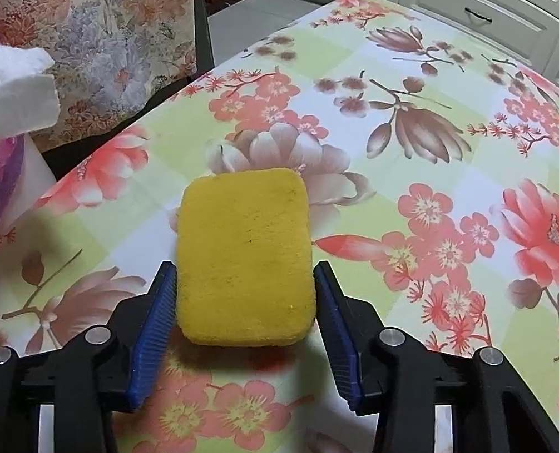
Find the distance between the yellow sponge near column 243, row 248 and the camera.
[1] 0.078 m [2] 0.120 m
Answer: 2
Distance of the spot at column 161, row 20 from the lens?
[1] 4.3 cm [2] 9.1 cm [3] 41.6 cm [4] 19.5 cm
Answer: 3
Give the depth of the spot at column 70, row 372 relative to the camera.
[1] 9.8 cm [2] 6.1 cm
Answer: 2
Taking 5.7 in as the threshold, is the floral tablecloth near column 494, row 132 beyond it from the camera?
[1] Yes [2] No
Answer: 1
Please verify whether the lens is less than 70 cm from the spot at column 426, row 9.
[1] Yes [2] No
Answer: 2
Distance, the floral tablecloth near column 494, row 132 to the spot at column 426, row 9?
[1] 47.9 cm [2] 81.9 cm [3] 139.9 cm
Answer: 3
